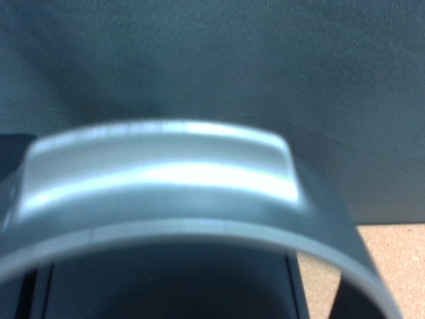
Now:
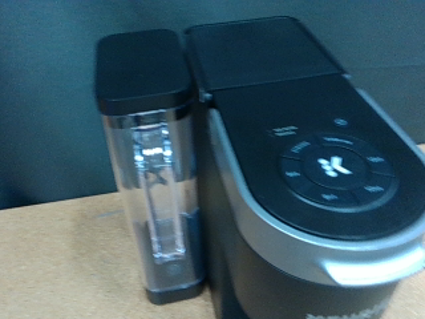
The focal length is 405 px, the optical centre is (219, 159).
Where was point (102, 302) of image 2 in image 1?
out of view
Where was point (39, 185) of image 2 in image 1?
out of view
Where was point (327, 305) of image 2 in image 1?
out of view
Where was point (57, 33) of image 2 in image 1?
out of view
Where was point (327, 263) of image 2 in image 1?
out of view
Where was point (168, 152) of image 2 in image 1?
out of view
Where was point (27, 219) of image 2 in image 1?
out of view
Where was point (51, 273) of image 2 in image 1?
out of view
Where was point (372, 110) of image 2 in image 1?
out of view
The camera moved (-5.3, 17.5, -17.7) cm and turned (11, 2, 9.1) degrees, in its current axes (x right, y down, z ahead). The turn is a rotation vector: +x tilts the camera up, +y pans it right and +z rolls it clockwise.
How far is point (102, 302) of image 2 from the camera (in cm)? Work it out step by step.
Same point in image 1: out of view, so can't triangulate
Depth by eye: about 51.5 cm
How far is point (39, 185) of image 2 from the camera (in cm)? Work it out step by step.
Same point in image 1: out of view, so can't triangulate
Depth by eye: about 62.7 cm
